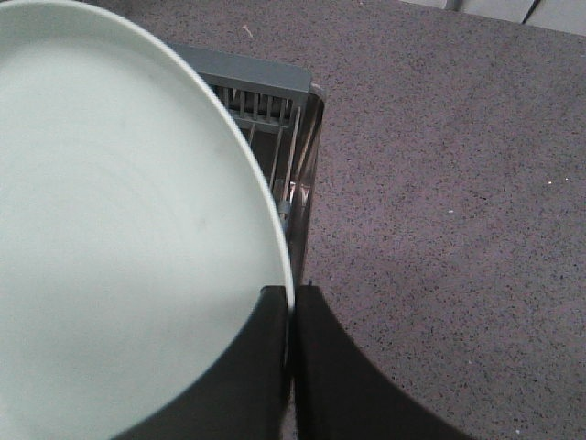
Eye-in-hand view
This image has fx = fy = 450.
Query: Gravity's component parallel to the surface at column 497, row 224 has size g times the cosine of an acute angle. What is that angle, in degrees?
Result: 90 degrees
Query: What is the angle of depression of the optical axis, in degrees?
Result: 63 degrees
